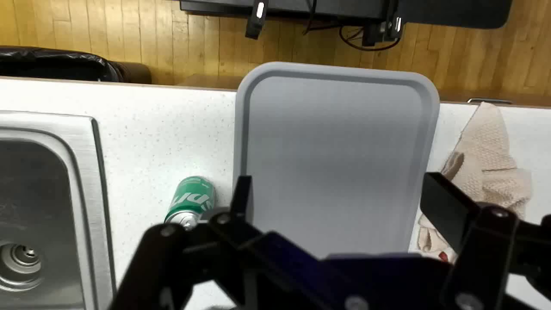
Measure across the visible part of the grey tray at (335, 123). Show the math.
Actual span ≈ 30.4 cm
Edge pixels: (234, 154), (425, 169)
Apparent span = √((425 - 234)² + (169 - 154)²) = 192 px
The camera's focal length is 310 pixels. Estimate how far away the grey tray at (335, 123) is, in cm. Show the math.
Distance = focal length · actual span / apparent span = 310 · 30.4 / 192 = 49.1 cm
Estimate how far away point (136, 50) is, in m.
1.207
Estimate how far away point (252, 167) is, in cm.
47.4
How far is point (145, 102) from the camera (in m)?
0.428
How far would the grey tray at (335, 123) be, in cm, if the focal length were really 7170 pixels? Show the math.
Distance = focal length · actual span / apparent span = 7170 · 30.4 / 192 = 1135.2 cm
